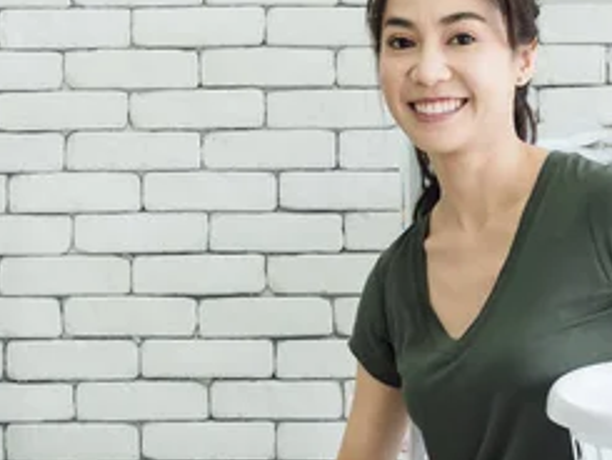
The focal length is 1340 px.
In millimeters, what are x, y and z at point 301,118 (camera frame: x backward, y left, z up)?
(-2514, 10, 209)

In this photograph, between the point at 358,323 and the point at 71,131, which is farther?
the point at 71,131

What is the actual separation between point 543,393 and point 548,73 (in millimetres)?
1132

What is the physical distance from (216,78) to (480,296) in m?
1.05

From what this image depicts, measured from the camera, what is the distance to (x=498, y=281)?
1.55 meters

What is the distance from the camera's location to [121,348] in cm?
251

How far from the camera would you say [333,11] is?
2.52 meters

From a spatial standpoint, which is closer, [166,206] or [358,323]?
[358,323]

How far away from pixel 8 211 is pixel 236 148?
1.46ft

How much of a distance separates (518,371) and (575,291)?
0.36 ft

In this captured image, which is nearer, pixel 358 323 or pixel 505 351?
pixel 505 351

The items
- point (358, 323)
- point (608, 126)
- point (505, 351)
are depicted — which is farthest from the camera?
point (608, 126)

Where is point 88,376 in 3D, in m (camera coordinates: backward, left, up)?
(-2.50, 0.41, -0.28)

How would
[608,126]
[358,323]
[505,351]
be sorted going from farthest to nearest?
[608,126] → [358,323] → [505,351]

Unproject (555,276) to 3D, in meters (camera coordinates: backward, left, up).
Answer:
(-1.52, -0.28, -0.05)

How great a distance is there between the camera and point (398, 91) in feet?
5.31

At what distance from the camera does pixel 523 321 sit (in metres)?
1.52

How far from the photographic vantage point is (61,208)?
2.50 meters

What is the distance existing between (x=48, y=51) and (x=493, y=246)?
118cm

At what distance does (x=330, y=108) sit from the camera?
2.52m

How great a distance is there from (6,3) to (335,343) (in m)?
0.89

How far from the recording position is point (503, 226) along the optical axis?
5.31 ft

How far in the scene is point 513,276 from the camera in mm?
1541
